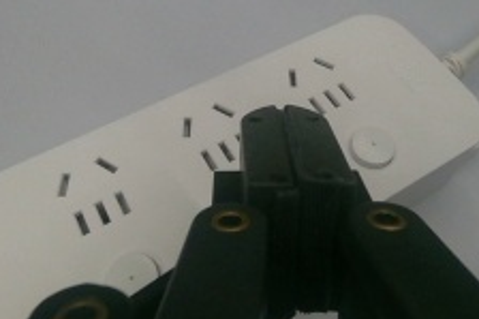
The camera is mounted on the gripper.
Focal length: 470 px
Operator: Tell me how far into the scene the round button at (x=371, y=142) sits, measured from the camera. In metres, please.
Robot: 0.149m
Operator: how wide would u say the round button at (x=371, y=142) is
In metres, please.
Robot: 0.014m
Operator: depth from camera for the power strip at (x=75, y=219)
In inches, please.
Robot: 5.3in
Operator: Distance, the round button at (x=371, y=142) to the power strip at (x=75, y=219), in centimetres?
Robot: 9.4cm
